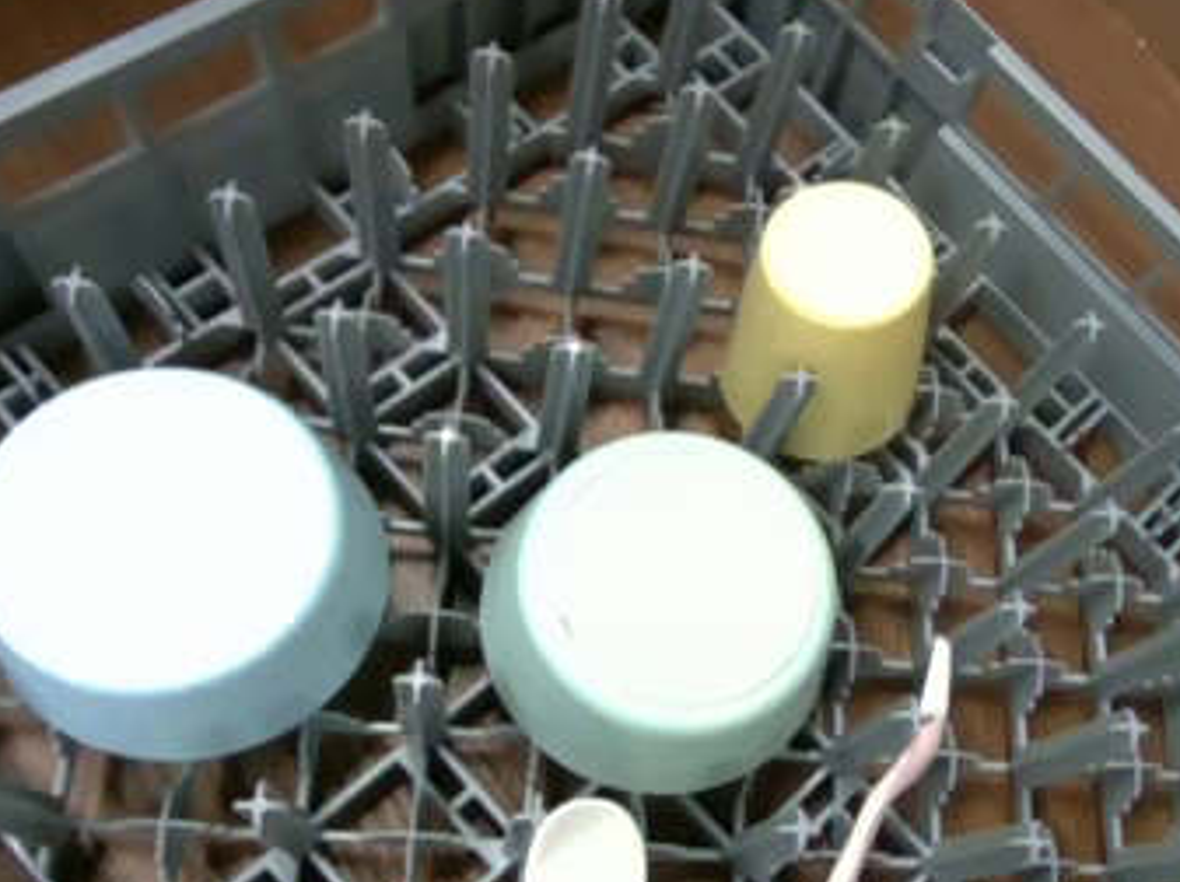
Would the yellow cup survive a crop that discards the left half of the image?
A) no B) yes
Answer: B
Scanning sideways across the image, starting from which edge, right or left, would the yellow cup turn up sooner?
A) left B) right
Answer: B
